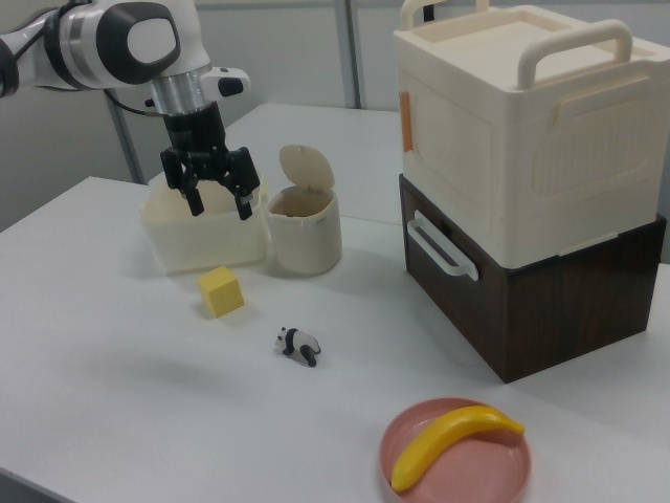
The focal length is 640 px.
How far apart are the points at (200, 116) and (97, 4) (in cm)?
18.0
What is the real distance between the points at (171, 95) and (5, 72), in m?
0.19
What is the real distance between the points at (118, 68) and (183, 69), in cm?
10.3
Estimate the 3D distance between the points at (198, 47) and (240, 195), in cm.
20.0
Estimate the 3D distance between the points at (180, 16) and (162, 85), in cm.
8.7
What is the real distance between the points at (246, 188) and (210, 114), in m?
0.11
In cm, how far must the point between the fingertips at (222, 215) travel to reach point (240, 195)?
7.0
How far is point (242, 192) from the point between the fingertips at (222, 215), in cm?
7.2
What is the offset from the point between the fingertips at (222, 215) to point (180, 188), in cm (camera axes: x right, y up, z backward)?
-6.0, 4.0, 0.5
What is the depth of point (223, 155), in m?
0.87
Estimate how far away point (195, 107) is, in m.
0.83
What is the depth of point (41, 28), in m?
0.74
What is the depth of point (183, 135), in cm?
83.8
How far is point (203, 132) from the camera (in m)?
0.84
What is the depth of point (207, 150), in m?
0.86
